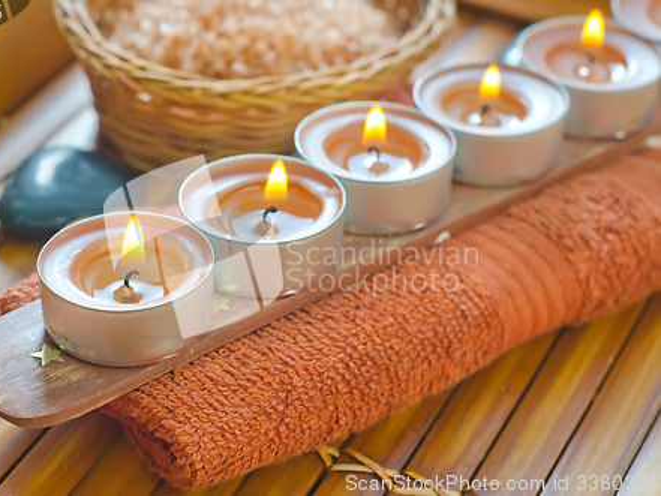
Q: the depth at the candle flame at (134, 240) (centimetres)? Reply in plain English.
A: The candle flame at (134, 240) appears at a camera distance of 32.4 cm.
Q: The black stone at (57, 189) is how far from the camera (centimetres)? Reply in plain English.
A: The black stone at (57, 189) sits 38.6 cm from the camera.
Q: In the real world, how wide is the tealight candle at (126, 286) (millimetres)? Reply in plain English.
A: The tealight candle at (126, 286) is roughly 39 mm across.
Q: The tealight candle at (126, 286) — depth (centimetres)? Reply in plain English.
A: The tealight candle at (126, 286) has a depth from the camera of 32.2 cm.
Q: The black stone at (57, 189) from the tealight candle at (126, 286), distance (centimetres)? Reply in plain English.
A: Measured in 3D, the distance from the black stone at (57, 189) to the tealight candle at (126, 286) is 7.4 cm.
